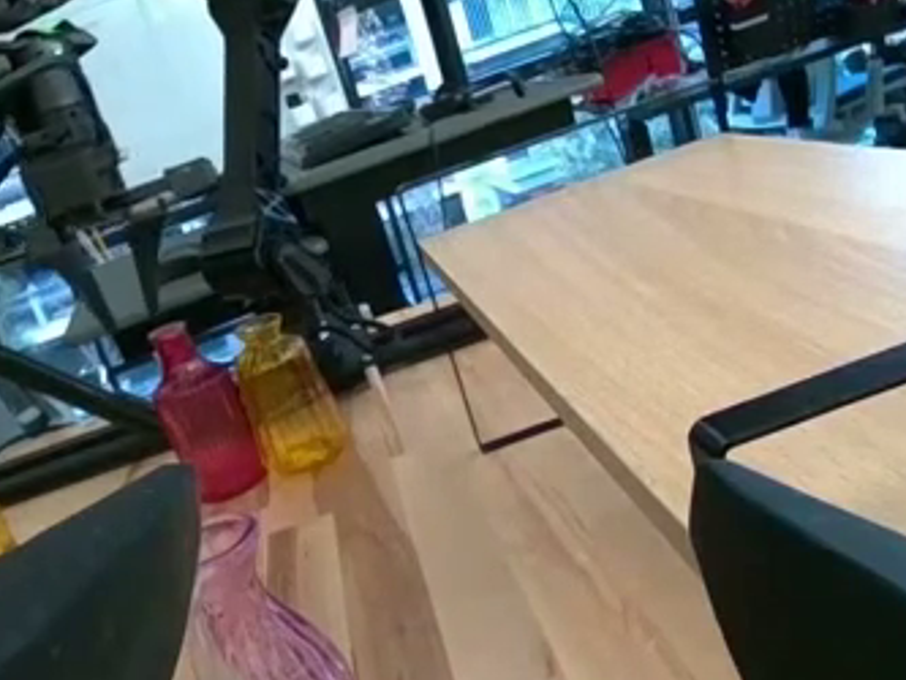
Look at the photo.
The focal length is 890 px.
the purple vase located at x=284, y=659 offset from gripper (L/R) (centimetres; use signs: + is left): 5.4
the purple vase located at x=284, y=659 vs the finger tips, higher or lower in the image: lower
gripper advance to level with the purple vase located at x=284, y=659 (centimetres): 25.5
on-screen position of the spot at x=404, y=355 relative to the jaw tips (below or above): above
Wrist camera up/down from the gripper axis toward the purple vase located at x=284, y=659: down
